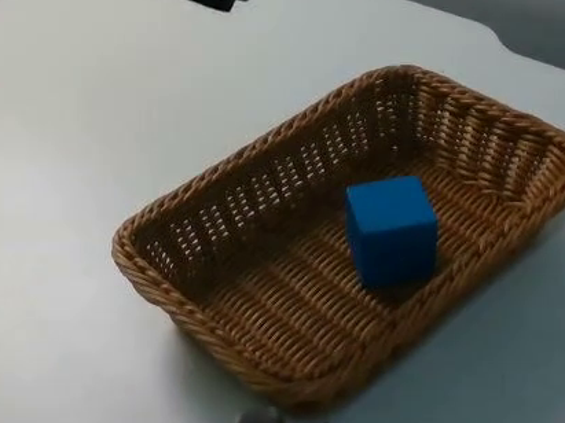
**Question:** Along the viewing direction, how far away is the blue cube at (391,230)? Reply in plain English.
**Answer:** From the viewpoint of this photo, the blue cube at (391,230) is 20.8 in away.

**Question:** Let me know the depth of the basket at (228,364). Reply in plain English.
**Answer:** The estimated depth of the basket at (228,364) from the camera is 17.9 in.

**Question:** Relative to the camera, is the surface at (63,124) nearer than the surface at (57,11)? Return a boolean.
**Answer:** True

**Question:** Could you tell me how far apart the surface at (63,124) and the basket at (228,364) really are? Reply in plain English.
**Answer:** The direct distance between the surface at (63,124) and the basket at (228,364) works out to 14.5 in.

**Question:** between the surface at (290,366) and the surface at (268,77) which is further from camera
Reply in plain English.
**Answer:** For the surface at (290,366) versus the surface at (268,77), the deeper object is the surface at (268,77).

